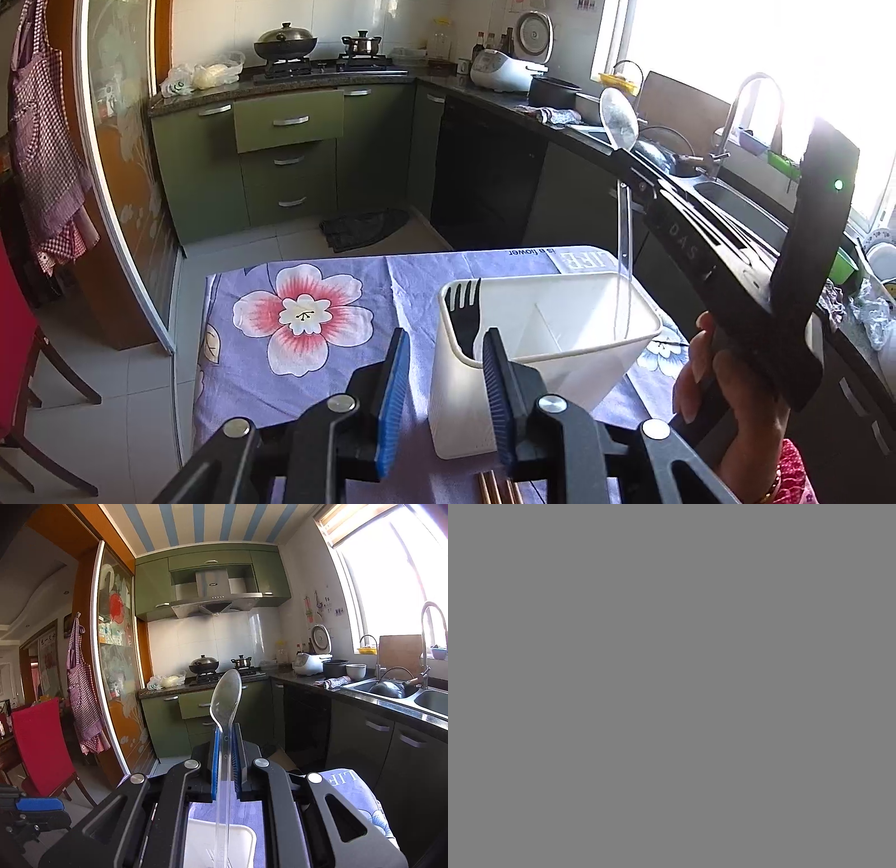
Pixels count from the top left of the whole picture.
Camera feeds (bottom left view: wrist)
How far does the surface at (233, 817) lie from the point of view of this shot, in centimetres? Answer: Approximately 26.9 centimetres.
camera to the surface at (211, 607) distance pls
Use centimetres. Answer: The depth is 173.2 centimetres.
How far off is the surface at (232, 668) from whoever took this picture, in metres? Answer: It's about 2.151 metres away.
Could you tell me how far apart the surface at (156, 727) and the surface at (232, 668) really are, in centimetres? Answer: Looks like 115.1 centimetres.
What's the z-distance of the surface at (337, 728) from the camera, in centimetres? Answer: Looks like 71.0 centimetres.
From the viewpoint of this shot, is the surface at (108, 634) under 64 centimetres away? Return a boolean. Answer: false
